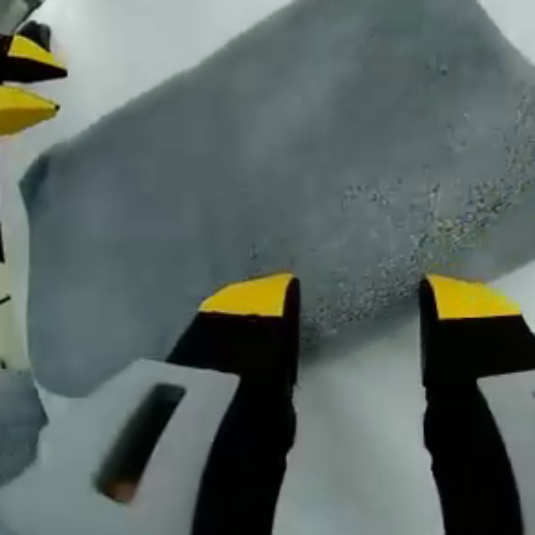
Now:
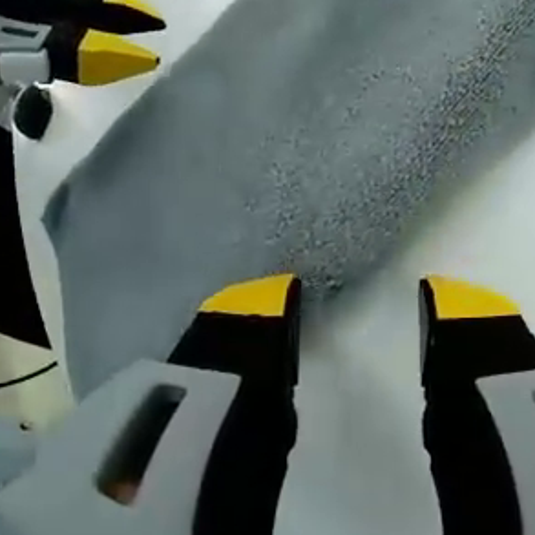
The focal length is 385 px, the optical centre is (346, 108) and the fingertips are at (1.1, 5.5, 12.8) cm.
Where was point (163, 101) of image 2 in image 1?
[147, 116]
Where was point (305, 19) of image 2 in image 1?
[313, 83]
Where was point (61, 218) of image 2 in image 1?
[38, 191]
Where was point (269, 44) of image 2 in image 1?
[271, 97]
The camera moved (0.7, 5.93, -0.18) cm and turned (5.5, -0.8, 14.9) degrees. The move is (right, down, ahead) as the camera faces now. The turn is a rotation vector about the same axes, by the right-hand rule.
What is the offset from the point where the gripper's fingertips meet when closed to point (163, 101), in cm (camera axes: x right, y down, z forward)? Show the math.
In image 1: (147, 116)
Lens distortion: large, but it mostly cancels out here
With the camera's turn undone = (147, 116) rotated by (-5.5, 0.8, -14.9) degrees = (165, 203)
Disparity in y = 203 - 101 = 102 px
Pixels from centre = 203 - 108 = 95 px
Depth = (focal length × move down - pixels from centre × move ahead) / disparity = (385 × 5.93 - 95 × (-0.18)) / 102 = (2283.05 - (-17.1)) / 102 = 2300.15 / 102 = 22.6 cm
Right of the camera ≈ -11.8 cm
Down from the camera ≈ -0.4 cm
Offset = (right, down, depth) - fingertips = (-11.8, -0.4, 22.6) - (1.1, 5.5, 12.8) = (-12.9, -5.9, 9.8) cm
Between the fingers? no
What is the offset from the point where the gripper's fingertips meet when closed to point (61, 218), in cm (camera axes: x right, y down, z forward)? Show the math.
In image 1: (38, 191)
Lens distortion: too large to triangulate
Depth by eye ≈ 21.7 cm
Right of the camera ≈ -21.0 cm
Down from the camera ≈ 8.1 cm
Offset = (right, down, depth) - fingertips = (-21.0, 8.1, 21.7) - (1.1, 5.5, 12.8) = (-22.1, 2.6, 8.9) cm
Between the fingers? no
